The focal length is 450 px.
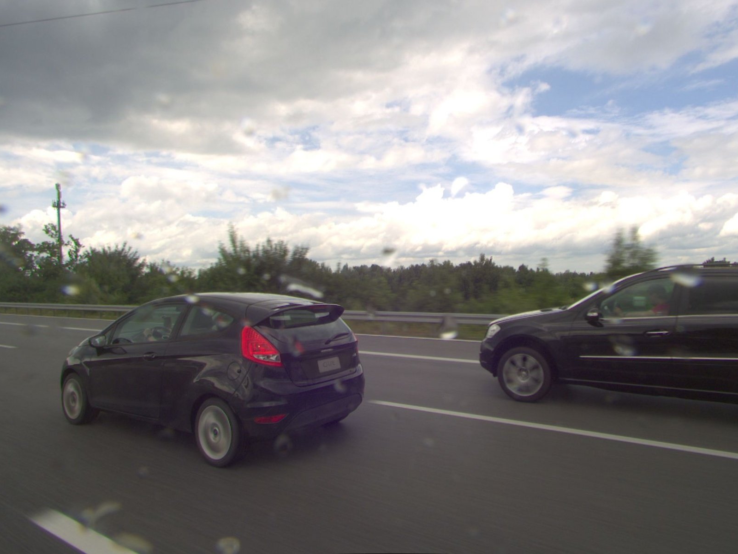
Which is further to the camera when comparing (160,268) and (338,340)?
(160,268)

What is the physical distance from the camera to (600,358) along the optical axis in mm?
5560

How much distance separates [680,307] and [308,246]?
25106 mm

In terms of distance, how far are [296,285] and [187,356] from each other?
2340cm

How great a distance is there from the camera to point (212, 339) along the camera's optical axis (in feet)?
14.6

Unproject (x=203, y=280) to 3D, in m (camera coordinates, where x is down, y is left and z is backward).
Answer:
(0.20, 11.40, -31.78)

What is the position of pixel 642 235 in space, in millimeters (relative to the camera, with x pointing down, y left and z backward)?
(-1532, -10462, -16855)

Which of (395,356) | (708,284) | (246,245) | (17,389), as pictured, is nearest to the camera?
(395,356)

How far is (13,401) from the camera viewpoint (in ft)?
20.8

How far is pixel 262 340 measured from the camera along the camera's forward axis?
12.1 ft

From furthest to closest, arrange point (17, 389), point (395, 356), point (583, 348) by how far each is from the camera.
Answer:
point (17, 389) > point (583, 348) > point (395, 356)

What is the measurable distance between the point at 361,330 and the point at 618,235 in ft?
57.6

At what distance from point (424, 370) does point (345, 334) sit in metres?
5.52

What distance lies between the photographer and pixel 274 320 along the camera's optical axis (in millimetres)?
4089

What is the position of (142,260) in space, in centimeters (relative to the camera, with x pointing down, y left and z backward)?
(-140, 2046, -4204)

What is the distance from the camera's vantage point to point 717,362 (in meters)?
4.81

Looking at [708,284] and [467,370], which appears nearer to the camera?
[708,284]

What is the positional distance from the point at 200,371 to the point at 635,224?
706 inches

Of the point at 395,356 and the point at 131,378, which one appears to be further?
the point at 131,378

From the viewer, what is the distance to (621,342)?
531cm

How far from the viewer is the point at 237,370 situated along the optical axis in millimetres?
3745

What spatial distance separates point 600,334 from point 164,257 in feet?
131

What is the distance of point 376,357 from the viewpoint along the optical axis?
3320 millimetres
